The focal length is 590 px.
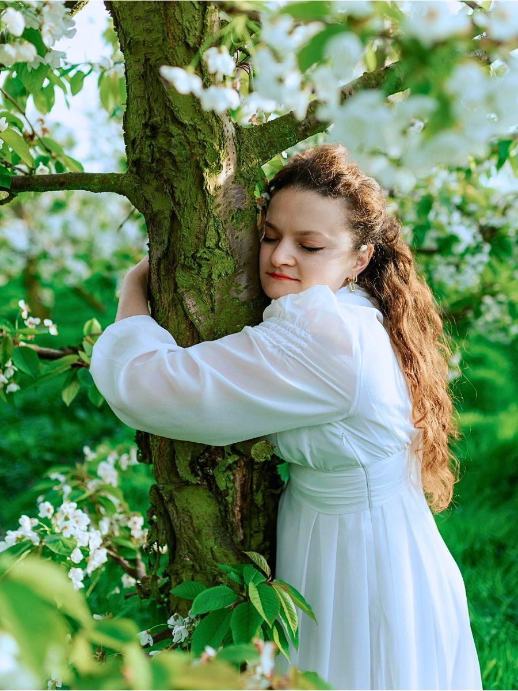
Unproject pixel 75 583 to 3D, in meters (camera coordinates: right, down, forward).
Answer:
(-0.50, 0.65, 1.61)

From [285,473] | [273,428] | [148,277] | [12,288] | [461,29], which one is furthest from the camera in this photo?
[12,288]

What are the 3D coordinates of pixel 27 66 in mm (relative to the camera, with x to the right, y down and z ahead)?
(-541, -653, 1377)

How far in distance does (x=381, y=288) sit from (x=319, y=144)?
0.44 meters

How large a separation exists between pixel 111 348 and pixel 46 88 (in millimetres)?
817

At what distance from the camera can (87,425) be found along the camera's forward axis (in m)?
5.27

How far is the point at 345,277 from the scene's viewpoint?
1546 millimetres

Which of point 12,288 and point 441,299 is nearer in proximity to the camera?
point 441,299

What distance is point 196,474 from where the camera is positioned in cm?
147

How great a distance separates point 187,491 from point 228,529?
147 millimetres

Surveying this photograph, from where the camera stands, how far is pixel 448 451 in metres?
1.76

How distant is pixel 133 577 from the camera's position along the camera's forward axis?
200cm

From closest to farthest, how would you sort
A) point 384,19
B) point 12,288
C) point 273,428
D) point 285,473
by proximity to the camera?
point 384,19, point 273,428, point 285,473, point 12,288

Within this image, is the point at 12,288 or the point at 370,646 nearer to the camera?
the point at 370,646

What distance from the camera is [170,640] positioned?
155 cm

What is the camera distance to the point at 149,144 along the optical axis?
1.34 metres

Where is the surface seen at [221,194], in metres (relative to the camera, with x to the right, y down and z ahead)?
(-0.09, -0.35, 1.38)

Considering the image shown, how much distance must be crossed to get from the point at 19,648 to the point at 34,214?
7.21 metres

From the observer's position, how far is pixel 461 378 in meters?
4.61

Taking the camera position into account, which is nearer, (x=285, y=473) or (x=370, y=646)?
(x=370, y=646)

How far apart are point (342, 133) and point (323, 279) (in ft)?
2.89

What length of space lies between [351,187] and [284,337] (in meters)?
0.46

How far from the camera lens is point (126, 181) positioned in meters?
1.46
